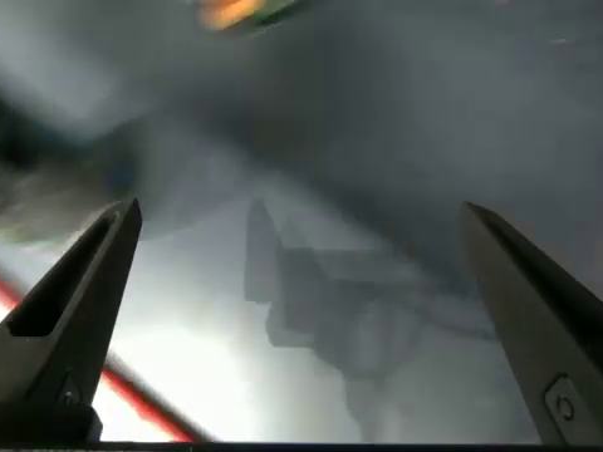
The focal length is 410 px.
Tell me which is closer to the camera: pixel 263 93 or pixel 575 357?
pixel 575 357

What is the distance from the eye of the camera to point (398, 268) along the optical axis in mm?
259

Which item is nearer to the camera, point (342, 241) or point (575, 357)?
point (575, 357)

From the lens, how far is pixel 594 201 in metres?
0.279

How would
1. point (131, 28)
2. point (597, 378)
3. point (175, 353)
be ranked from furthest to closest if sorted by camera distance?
point (131, 28), point (175, 353), point (597, 378)

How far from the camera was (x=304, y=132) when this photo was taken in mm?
279

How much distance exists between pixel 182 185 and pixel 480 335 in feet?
0.684

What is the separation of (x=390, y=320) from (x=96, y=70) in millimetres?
269

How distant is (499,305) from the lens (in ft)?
0.346

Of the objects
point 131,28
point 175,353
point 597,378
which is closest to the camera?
point 597,378

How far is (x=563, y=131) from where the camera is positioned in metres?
0.289

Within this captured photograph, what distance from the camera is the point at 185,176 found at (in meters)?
0.267

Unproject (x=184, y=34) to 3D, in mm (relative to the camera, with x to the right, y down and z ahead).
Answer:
(-89, -144, 298)

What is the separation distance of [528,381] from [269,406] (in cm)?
17.3

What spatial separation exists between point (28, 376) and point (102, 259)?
1.26 inches

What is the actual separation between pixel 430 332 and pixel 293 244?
3.86 inches

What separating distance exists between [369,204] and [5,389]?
23.0cm

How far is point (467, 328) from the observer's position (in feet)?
0.827

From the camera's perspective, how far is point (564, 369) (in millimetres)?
81

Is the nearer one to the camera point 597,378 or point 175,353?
point 597,378

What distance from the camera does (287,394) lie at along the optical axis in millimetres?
237

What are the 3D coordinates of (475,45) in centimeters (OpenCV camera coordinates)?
(11.9, -12.4, 28.8)

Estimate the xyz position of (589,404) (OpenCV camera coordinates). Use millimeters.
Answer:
(50, 31, 74)
